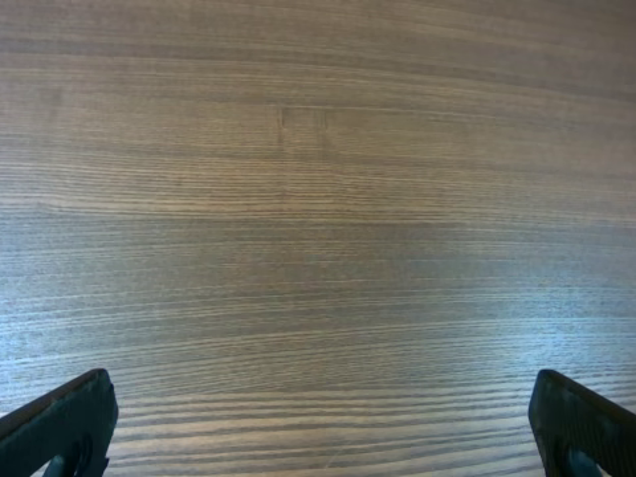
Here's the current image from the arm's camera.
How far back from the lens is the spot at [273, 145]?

around 339 millimetres

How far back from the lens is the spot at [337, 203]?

around 332 millimetres

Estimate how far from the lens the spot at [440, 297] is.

around 322 millimetres

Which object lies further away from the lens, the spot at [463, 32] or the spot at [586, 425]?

the spot at [463, 32]

